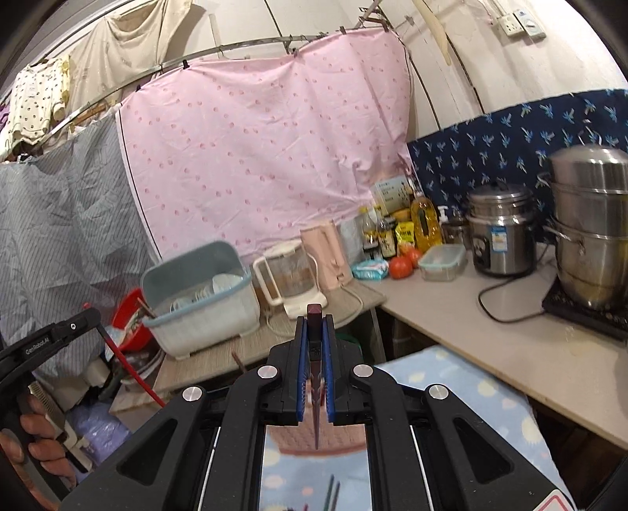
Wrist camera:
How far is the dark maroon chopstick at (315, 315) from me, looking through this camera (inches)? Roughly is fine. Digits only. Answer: 5
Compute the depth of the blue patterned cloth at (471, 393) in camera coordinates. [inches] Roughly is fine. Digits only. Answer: 14
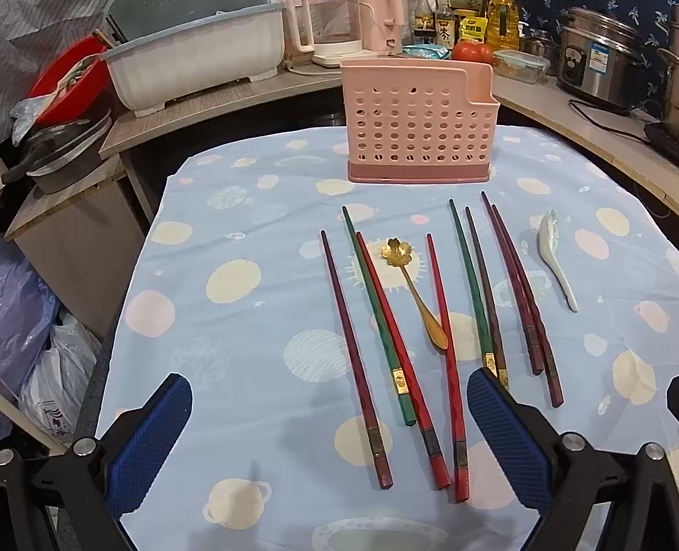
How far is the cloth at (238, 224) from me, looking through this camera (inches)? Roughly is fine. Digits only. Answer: 14
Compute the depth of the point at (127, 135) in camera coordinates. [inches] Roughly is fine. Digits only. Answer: 20
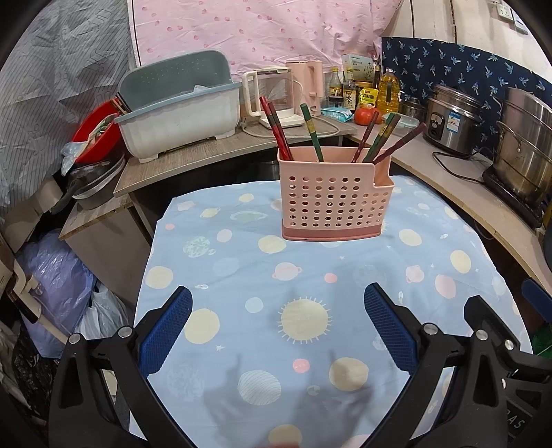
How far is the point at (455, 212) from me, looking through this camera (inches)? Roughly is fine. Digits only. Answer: 16
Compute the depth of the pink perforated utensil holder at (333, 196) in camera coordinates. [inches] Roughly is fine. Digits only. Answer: 12
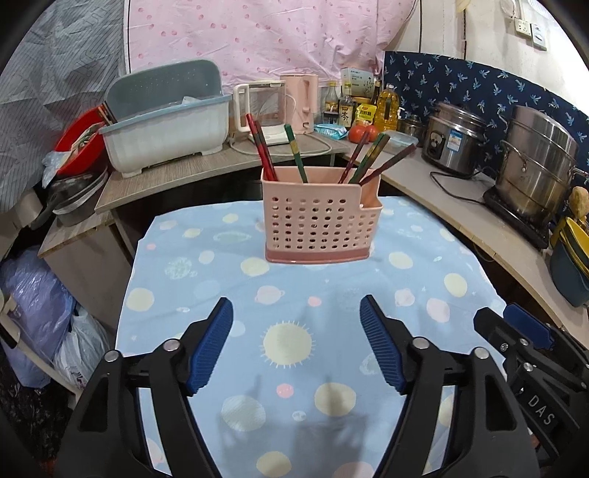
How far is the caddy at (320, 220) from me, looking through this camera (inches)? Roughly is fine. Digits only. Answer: 13
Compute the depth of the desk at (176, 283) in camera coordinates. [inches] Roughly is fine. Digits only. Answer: 13
